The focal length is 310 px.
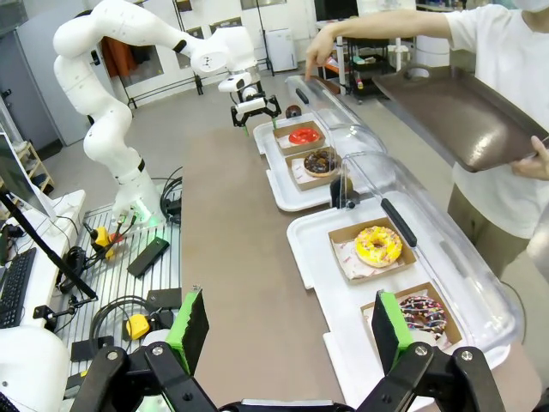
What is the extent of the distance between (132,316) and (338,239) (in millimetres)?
551

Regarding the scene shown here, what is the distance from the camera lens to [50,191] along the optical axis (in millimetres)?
2752

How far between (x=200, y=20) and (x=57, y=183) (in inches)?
103.00

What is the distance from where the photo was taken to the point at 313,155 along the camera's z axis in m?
0.847

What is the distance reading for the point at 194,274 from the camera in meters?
0.663

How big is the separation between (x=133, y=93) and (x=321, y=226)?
162.08 inches

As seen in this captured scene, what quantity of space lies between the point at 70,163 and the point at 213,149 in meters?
3.076

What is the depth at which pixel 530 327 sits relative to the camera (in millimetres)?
1123

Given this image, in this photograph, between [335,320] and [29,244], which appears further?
[29,244]

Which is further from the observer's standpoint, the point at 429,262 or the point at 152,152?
the point at 152,152

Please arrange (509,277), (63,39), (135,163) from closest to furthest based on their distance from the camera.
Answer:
(63,39)
(135,163)
(509,277)

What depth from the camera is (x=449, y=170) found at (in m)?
2.063

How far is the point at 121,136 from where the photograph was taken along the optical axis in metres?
0.851

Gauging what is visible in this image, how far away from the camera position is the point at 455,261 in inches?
14.31

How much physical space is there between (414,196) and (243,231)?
409 mm

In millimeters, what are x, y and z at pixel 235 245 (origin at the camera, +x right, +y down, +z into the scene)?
(-90, 75, 702)

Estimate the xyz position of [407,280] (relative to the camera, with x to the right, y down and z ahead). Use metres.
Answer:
(0.252, 0.128, 0.547)

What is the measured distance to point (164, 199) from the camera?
106.3 centimetres

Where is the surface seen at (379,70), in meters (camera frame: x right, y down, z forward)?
(1.095, -1.488, 2.915)

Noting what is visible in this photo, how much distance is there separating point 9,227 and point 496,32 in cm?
180.7

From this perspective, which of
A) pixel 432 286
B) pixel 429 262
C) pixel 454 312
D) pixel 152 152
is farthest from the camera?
pixel 152 152

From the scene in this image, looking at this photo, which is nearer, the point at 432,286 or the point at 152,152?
the point at 432,286

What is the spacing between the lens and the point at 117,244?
0.985 metres
